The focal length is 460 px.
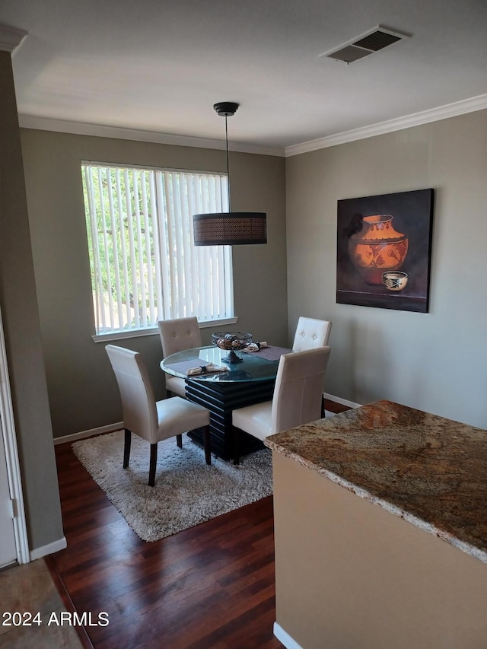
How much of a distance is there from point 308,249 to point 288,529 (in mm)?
3452

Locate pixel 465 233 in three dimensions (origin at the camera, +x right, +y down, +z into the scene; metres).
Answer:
(1.67, -0.69, 3.46)

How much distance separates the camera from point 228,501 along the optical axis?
2938 mm

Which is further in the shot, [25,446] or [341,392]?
[341,392]

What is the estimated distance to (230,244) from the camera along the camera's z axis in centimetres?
302

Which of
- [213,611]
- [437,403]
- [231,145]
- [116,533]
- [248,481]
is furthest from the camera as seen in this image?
[231,145]

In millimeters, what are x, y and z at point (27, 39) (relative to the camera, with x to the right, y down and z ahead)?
(-991, -1303, 2105)

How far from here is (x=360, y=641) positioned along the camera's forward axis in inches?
59.5

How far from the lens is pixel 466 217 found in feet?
11.3

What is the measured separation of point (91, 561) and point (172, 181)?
3141 millimetres

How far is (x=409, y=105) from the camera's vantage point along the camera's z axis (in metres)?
3.34

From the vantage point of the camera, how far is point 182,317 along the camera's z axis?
441 centimetres

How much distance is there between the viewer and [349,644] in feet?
5.11

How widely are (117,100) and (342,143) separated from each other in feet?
7.07

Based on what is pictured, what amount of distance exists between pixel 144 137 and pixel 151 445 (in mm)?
2625

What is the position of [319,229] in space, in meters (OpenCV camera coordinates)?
(0.76, -0.96, 4.64)

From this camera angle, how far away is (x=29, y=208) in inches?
141

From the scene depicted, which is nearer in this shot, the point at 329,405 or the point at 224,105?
the point at 224,105

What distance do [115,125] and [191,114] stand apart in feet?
2.46

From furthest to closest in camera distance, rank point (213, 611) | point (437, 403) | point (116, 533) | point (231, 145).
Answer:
point (231, 145) → point (437, 403) → point (116, 533) → point (213, 611)

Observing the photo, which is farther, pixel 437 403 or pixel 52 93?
pixel 437 403

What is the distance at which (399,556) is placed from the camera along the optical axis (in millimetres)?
1335

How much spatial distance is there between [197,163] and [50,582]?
354 centimetres
